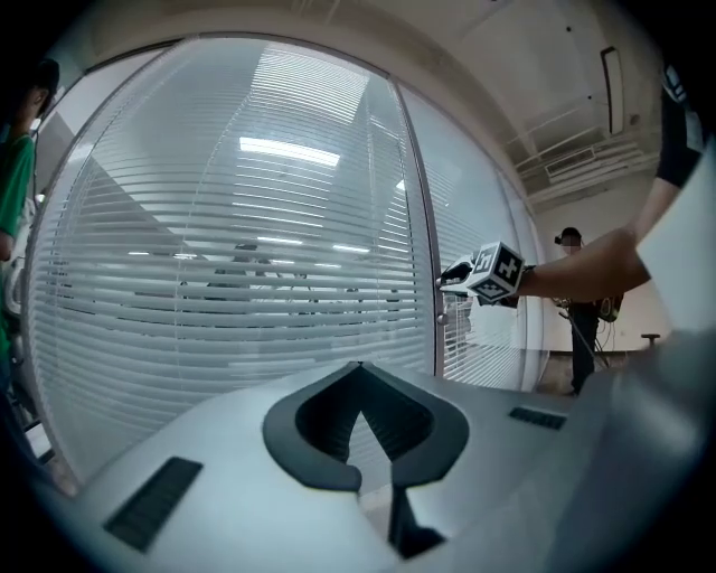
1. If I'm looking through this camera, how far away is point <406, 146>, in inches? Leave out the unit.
18.1
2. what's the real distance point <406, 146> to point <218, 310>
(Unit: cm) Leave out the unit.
67.3
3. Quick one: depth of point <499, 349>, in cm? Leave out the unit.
60.2
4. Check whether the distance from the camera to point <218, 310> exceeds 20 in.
no
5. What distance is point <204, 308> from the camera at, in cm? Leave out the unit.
20.2
